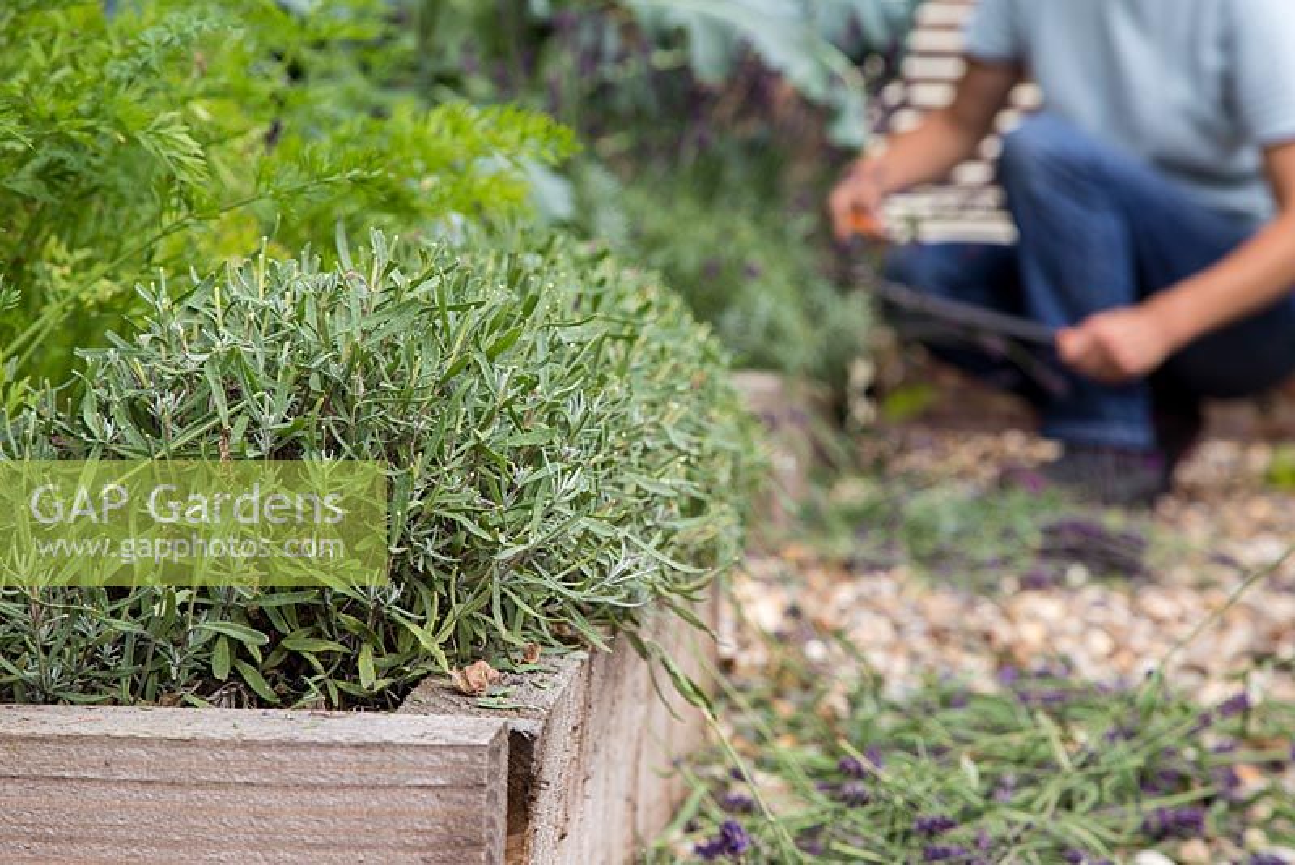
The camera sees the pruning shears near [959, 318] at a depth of 290.8 cm.
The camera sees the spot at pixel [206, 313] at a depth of 154.4 cm.
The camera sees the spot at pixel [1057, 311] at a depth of 287.4 cm.
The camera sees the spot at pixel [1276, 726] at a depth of 200.4 cm.
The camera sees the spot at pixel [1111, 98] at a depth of 298.3 cm.
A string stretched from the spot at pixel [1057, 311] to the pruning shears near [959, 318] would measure 12.4 cm.
